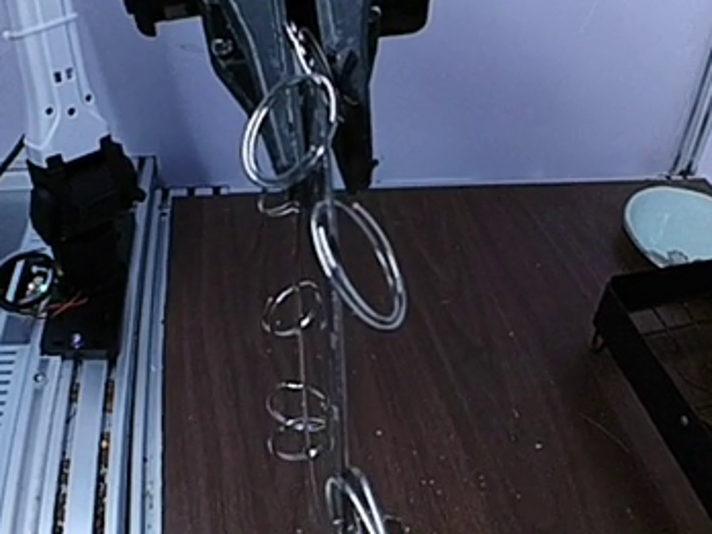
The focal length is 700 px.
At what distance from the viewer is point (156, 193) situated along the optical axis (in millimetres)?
756

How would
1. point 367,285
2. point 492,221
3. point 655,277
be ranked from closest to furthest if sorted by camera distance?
point 655,277, point 367,285, point 492,221

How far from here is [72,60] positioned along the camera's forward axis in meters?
0.481

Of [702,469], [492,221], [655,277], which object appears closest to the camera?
[702,469]

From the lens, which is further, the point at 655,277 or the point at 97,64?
the point at 97,64

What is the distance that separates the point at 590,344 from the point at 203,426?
0.349m

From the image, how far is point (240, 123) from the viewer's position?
30.58 inches

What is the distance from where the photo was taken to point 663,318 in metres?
0.631

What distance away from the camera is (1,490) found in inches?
17.54

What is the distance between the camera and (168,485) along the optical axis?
47.4 cm

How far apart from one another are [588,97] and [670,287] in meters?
0.323

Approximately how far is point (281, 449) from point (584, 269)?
0.375 m

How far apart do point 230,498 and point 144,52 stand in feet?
1.568

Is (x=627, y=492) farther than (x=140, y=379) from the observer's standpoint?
No

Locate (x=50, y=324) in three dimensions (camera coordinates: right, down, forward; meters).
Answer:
(-0.266, 0.053, 0.565)

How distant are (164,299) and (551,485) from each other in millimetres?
371

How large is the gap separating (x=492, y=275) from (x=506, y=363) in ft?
0.389

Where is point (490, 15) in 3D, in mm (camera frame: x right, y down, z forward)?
(151, -283, 737)

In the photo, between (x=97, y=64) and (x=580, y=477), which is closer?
(x=580, y=477)

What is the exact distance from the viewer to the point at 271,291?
25.31 inches

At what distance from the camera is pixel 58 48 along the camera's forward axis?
0.468 meters

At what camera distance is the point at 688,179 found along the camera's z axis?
35.06 inches

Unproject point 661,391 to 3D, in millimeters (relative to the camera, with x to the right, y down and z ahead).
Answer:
(239, 101, 505)
